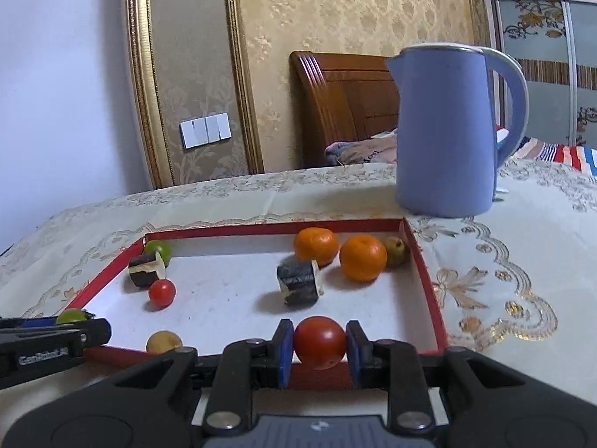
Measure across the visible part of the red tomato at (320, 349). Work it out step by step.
Physical span ~ 2.4 cm
Edges: (320, 315), (320, 369)
Span in the image = 369 - 315 = 54 px
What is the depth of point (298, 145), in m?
1.323
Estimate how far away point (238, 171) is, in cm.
114.2
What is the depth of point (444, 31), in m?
1.824
